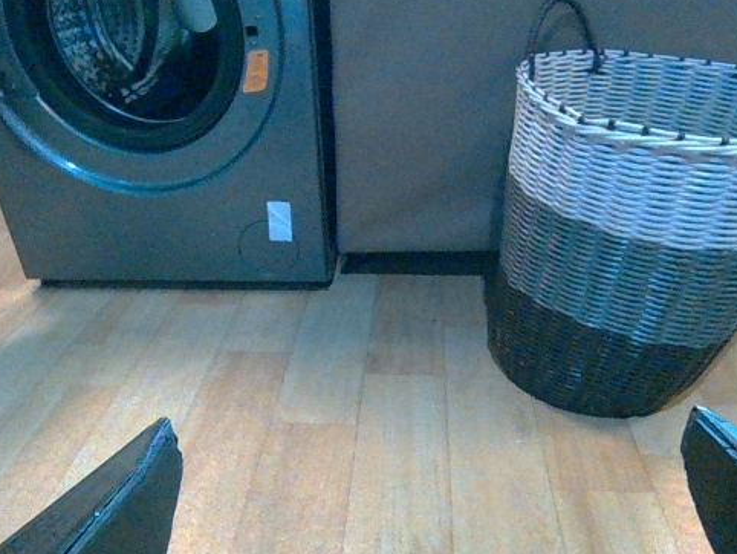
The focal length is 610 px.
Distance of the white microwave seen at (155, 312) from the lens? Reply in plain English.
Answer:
I can't tell, because I don't see any white microwave.
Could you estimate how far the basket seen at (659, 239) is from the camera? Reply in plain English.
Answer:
It's roughly 0.704 metres from the lens.
